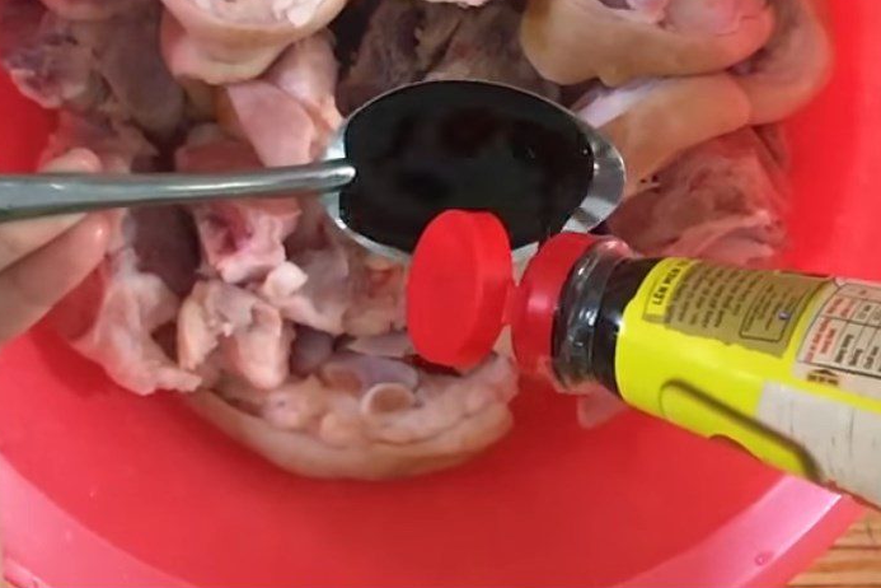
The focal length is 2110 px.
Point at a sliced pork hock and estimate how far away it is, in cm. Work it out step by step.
Location: (368, 418)
Edge pixels: (210, 420), (507, 413)
Size in the image = sqrt((507 - 210)**2 + (420 - 413)**2) = 297 px
Physical size ~ 8.2 cm
Distance from the camera = focal length * physical size / size in the image = 2110 * 8.2 / 297 = 58.3 cm
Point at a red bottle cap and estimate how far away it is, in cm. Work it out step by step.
Location: (484, 290)
Edge pixels: (407, 299), (565, 281)
Size in the image = sqrt((565 - 407)**2 + (299 - 281)**2) = 159 px
Physical size ~ 3.6 cm
Distance from the camera = focal length * physical size / size in the image = 2110 * 3.6 / 159 = 47.8 cm
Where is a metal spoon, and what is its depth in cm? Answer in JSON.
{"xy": [327, 173], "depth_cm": 53.0}
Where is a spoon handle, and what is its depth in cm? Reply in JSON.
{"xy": [108, 190], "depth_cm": 48.4}
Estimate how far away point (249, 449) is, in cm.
59.3
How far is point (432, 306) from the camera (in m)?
0.479
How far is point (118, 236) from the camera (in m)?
0.570
